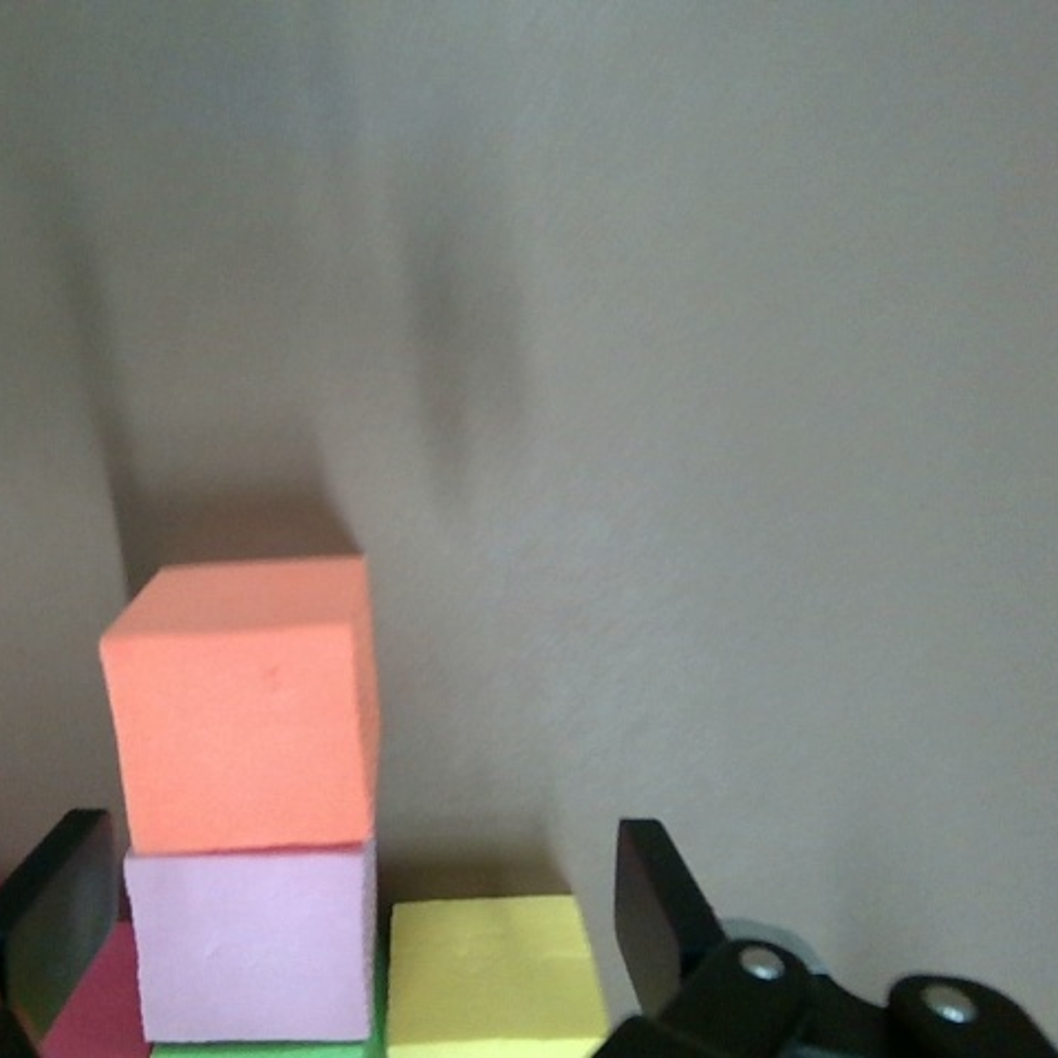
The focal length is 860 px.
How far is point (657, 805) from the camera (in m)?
0.277
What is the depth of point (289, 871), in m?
0.216
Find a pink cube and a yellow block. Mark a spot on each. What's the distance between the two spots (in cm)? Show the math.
Pink cube: at (254, 942), depth ≈ 22.2 cm
Yellow block: at (494, 979), depth ≈ 25.1 cm
Offset in the image plane ≈ 7.0 cm
Depth offset = 25.1 − 22.2 = 2.9 cm
Total distance = √(offset in the image plane² + depth offset²) = √(7.0² + 2.9²) = 7.6 cm
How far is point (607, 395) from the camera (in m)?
0.243
